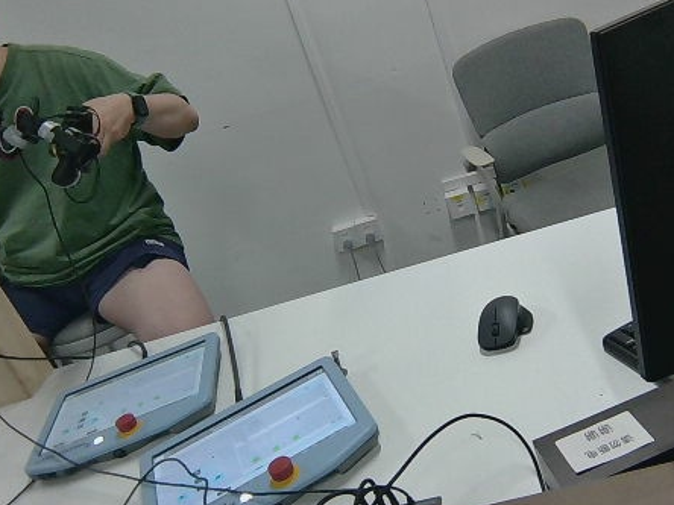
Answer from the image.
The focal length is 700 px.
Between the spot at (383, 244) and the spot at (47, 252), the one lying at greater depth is the spot at (383, 244).
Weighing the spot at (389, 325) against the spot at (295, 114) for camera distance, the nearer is the spot at (389, 325).
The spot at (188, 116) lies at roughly 1.65 m from the camera.
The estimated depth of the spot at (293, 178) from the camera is 2.51 m.
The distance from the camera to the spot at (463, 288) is 1.13 m.
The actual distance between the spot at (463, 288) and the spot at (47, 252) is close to 0.98 m.
